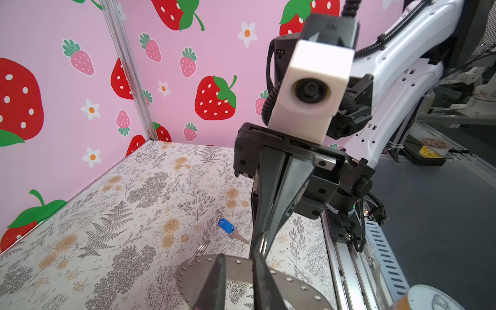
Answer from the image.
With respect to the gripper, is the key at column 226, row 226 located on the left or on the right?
Hmm, left.
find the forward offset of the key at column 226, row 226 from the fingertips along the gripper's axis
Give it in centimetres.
Estimated 25.6cm.
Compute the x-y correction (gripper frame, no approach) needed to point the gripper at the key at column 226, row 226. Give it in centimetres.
Move the gripper 3.0cm to the left and 23.4cm down.
